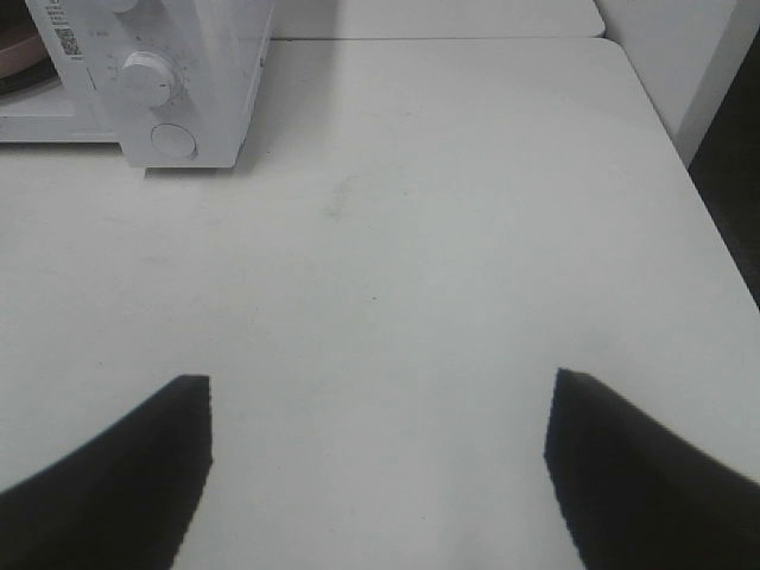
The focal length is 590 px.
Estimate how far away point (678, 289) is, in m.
0.448
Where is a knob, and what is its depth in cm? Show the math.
Pixel: (149, 80)
Endpoints: (138, 102), (162, 56)
Size in the image = sqrt((162 - 138)^2 + (102 - 56)^2) = 52 px
Physical size: about 4.0 cm
Distance from the camera = focal length * physical size / size in the image = 590 * 4.0 / 52 = 45.4 cm
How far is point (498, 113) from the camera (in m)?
0.593
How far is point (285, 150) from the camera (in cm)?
55.7
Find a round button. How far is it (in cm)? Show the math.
Pixel: (172, 141)
Endpoints: (152, 140), (195, 140)
Size in the image = 195 - 152 = 43 px
Physical size: about 3.5 cm
Distance from the camera = focal length * physical size / size in the image = 590 * 3.5 / 43 = 48.0 cm
